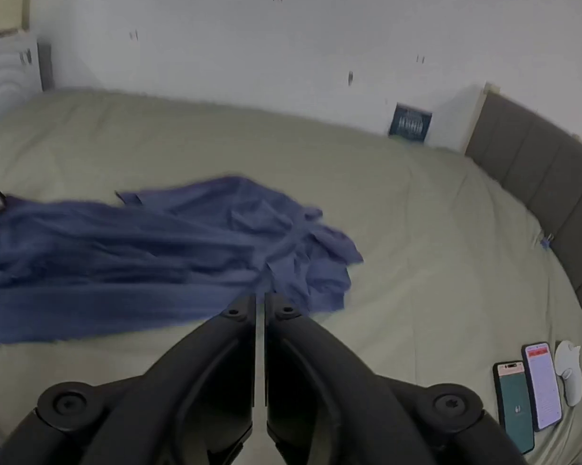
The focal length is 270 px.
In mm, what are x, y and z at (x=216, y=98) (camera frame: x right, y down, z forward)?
(-315, -570, 1019)

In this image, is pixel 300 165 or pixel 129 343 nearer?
pixel 129 343

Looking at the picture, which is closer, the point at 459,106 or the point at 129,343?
the point at 129,343

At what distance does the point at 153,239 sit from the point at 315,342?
0.336 metres

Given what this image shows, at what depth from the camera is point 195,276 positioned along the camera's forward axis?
1.096 ft

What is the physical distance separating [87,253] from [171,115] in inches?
24.60

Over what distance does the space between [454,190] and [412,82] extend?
1.801 feet

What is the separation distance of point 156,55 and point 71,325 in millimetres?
1146

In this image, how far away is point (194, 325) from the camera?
0.304 m

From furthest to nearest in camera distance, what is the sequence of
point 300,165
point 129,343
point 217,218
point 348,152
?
point 348,152
point 300,165
point 217,218
point 129,343

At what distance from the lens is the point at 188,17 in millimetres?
788

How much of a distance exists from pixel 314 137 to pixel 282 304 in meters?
0.774

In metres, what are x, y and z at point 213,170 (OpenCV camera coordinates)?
(-0.169, -0.134, 0.555)

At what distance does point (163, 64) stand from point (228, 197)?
35.69 inches

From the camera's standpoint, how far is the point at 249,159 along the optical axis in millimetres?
618

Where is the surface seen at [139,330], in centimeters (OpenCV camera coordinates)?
(-17.4, 12.5, 27.8)

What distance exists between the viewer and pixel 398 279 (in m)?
0.417

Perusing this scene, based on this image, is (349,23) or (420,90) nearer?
(349,23)

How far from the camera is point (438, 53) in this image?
82.2 centimetres

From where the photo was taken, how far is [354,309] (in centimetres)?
36.6

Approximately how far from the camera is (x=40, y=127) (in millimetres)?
554

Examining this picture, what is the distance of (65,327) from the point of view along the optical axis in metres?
0.238

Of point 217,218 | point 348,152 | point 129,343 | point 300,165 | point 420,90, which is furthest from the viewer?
point 420,90
